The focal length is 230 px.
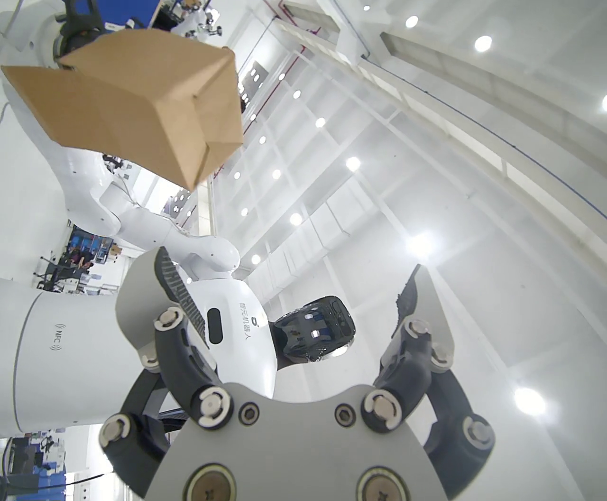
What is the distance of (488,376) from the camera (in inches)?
100.10

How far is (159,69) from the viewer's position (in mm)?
147

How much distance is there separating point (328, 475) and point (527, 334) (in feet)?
12.18

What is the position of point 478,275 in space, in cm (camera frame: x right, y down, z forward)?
(256.7, 26.6, 308.3)

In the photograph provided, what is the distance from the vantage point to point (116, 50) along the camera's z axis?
153 mm

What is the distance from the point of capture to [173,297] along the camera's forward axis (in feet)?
0.29

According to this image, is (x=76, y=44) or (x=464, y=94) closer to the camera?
(x=76, y=44)

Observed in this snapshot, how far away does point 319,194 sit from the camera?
5676 mm

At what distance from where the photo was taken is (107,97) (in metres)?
0.14

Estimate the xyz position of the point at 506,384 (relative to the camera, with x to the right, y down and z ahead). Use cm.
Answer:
(240.8, 145.3, 239.9)

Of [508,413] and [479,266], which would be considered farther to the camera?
[479,266]

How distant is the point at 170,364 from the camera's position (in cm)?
7.2

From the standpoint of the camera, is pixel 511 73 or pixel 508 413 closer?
pixel 508 413

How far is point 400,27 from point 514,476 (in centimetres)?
730.7

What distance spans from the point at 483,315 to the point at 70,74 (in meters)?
3.88

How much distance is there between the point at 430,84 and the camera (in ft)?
13.84

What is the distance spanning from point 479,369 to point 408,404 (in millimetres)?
3637

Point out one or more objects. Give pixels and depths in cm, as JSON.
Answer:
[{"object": "carton", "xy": [138, 95], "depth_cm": 13.3}]
